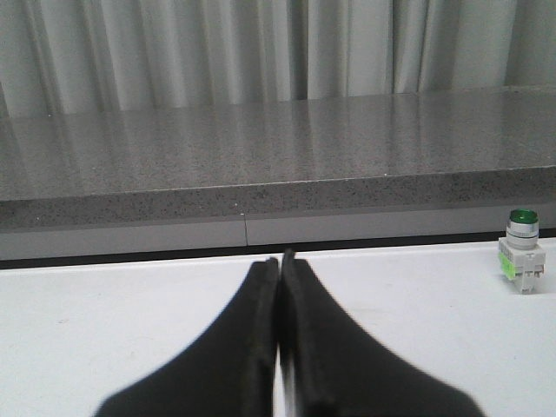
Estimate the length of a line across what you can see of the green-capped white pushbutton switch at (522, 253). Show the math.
Real size: about 8.4 cm
Opposite edges: (522, 208), (522, 292)
Apparent size = 292 - 208 = 84 px
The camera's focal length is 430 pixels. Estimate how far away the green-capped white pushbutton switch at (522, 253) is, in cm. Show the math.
Distance from the camera = focal length * real size / apparent size = 430 * 8.4 / 84 = 43.0 cm
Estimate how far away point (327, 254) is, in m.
0.532
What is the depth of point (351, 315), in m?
0.417
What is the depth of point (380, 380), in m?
0.065
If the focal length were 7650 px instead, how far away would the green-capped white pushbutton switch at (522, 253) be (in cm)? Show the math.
Distance from the camera = focal length * real size / apparent size = 7650 * 8.4 / 84 = 765.0 cm
